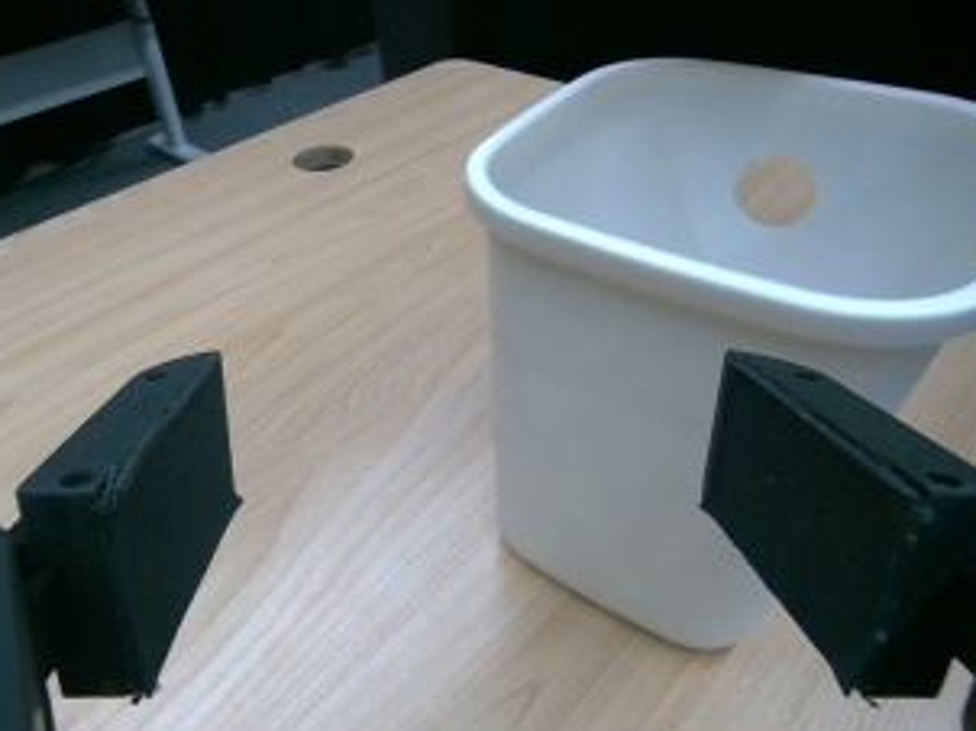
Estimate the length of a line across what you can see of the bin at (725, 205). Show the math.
Actual size ~ 18.7 cm
Edge pixels: (505, 533), (850, 81)
Size in the image = sqrt((850 - 505)**2 + (533 - 81)**2) = 569 px
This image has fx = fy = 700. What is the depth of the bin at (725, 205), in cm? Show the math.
Distance = focal length * actual size / size in the image = 700 * 18.7 / 569 = 23.0 cm
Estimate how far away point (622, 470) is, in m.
0.206
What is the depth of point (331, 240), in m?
0.469
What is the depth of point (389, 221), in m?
0.482
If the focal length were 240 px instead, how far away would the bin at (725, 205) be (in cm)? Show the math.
Distance = focal length * actual size / size in the image = 240 * 18.7 / 569 = 7.9 cm
